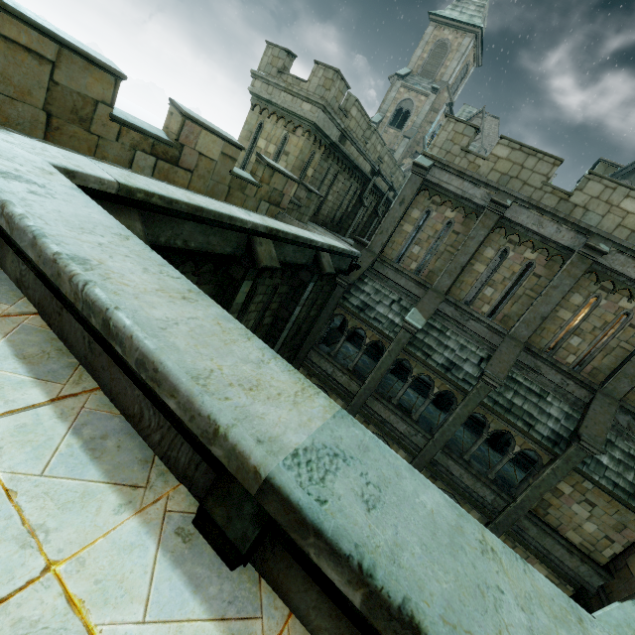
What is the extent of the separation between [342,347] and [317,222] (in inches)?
293

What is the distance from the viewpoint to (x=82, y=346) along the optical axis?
2043 mm

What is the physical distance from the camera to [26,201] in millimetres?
2309

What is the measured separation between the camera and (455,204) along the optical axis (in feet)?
40.1

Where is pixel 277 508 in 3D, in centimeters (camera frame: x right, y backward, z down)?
(-17, -131, 79)

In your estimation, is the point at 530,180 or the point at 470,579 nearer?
the point at 470,579

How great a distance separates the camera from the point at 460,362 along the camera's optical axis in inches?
464

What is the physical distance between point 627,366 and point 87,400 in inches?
557

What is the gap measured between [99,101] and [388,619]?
356 inches

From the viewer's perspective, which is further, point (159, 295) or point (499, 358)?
point (499, 358)

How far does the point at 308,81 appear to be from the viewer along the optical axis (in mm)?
13180

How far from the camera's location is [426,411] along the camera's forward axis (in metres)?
16.2

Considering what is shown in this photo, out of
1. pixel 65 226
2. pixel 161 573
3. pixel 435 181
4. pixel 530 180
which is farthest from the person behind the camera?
pixel 435 181

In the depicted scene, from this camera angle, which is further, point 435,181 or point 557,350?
point 435,181

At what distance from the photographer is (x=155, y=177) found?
8328mm

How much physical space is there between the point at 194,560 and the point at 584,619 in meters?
1.85

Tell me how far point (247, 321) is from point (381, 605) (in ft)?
28.0

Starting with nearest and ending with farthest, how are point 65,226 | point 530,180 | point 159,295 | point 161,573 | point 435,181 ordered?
point 161,573
point 159,295
point 65,226
point 530,180
point 435,181

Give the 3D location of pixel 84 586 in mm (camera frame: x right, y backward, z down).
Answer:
(-883, -1205, 1022)

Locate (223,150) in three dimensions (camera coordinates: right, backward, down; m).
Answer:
(-2.80, -9.48, -4.99)

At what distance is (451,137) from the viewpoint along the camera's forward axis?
11.9 meters

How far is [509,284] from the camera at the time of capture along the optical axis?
11.7 meters

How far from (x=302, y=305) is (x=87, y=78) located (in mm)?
7256
